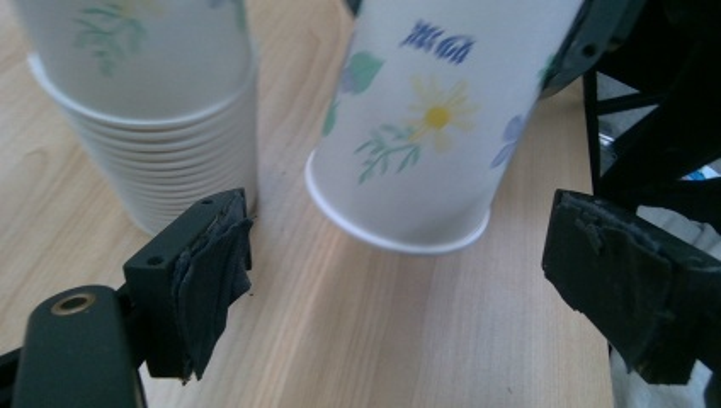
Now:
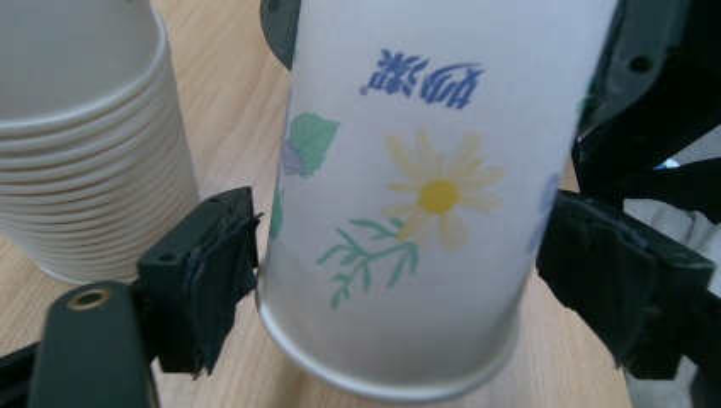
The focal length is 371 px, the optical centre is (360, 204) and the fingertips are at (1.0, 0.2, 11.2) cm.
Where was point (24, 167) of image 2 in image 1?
[135, 150]
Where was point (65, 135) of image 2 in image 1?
[170, 134]
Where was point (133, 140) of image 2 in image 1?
[218, 139]
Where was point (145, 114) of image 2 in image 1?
[232, 121]
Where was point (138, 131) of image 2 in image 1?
[224, 133]
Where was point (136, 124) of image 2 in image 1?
[224, 128]
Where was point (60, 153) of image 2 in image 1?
[163, 145]
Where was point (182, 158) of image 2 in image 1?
[251, 147]
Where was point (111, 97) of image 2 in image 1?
[209, 110]
